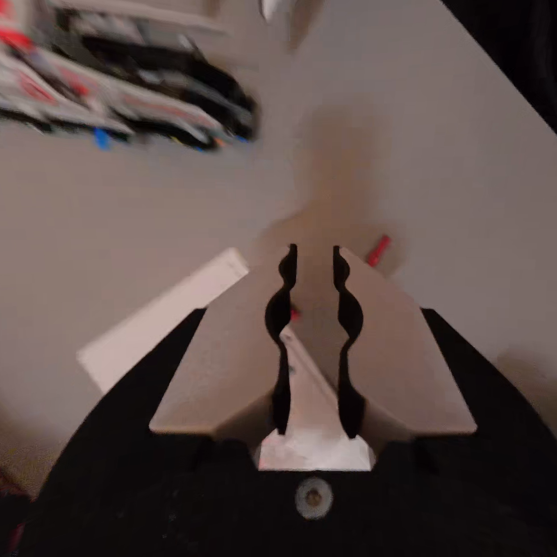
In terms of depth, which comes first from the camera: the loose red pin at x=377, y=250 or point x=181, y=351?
Point x=181, y=351
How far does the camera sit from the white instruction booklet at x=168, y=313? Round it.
22 cm
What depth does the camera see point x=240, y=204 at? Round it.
22 cm
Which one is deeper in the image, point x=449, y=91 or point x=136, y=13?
Point x=449, y=91
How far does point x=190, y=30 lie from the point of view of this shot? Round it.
22 cm
